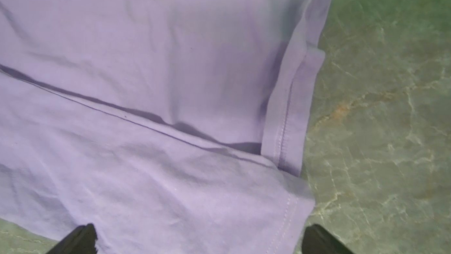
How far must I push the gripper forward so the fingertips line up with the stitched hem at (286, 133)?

around 119 millimeters

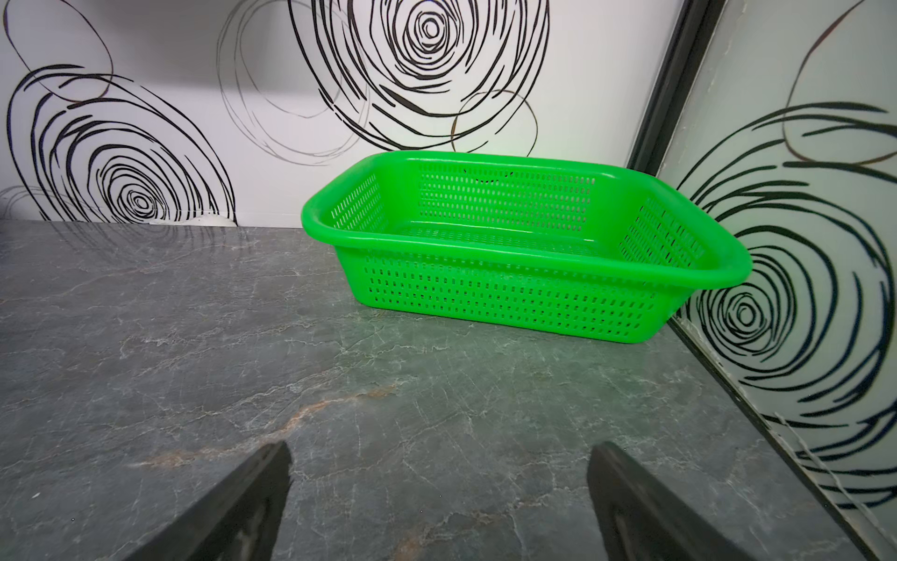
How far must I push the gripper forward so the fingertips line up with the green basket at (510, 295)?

around 173 millimeters

